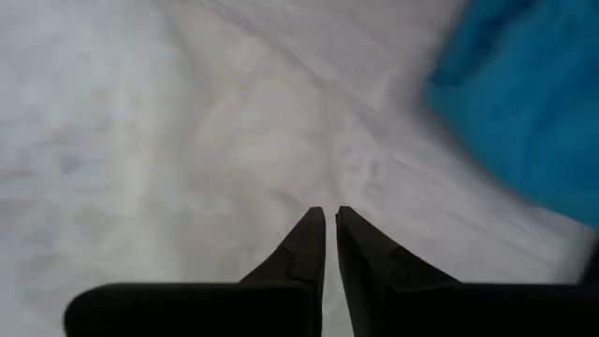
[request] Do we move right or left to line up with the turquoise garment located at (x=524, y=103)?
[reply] Right!
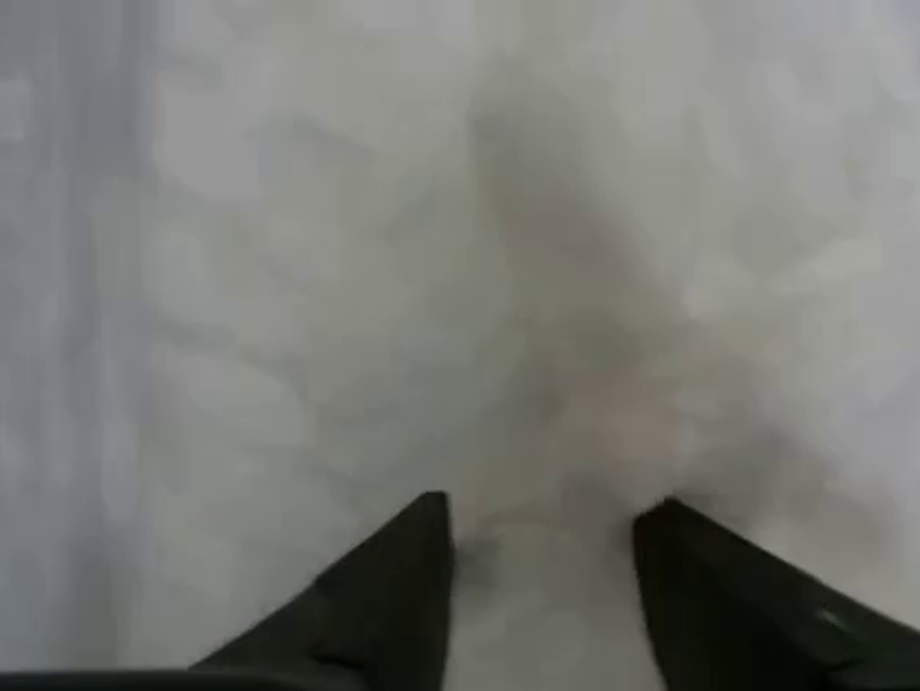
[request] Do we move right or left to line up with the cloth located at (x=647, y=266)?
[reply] Right!
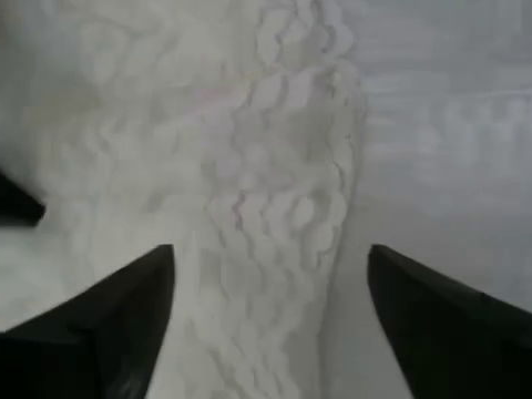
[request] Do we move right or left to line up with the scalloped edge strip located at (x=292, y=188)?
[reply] Right!
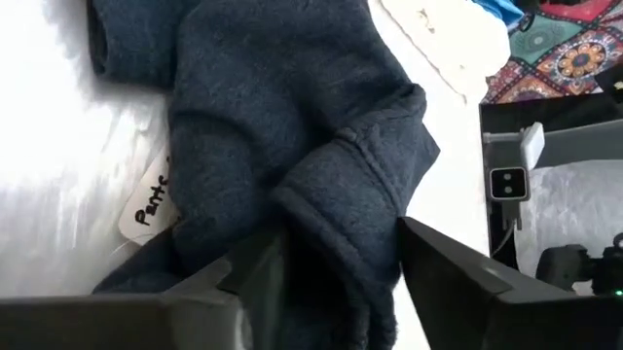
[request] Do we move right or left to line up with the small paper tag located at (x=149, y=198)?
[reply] Left!
